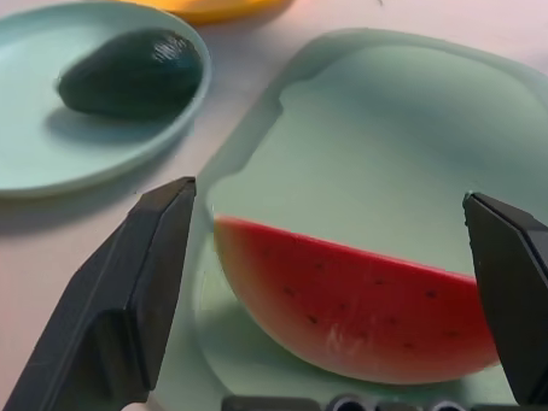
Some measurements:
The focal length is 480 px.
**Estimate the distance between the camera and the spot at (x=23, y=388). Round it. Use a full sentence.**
The camera depth at the spot at (x=23, y=388) is 0.07 meters.

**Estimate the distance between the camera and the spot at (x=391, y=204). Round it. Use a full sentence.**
The camera depth at the spot at (x=391, y=204) is 0.27 meters.

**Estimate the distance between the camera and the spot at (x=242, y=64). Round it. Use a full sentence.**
The camera depth at the spot at (x=242, y=64) is 0.36 meters.

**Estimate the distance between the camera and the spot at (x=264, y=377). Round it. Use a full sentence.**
The camera depth at the spot at (x=264, y=377) is 0.21 meters.

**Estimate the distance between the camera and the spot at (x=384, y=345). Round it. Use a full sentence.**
The camera depth at the spot at (x=384, y=345) is 0.18 meters.

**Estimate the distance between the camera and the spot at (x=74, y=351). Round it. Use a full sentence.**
The camera depth at the spot at (x=74, y=351) is 0.07 meters.

